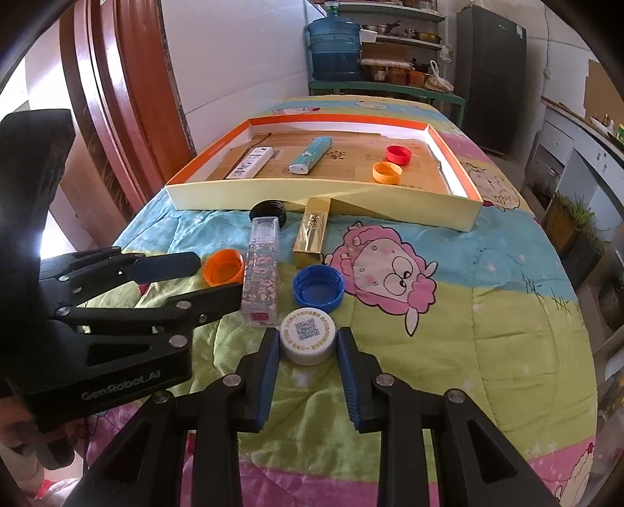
which is deeper the point at <429, 450> or the point at <383, 213> -> the point at <383, 213>
which is deeper the point at <426, 200> or the point at <177, 328> -> the point at <426, 200>
which is deeper the point at <224, 356> or the point at <332, 213> -> the point at <332, 213>
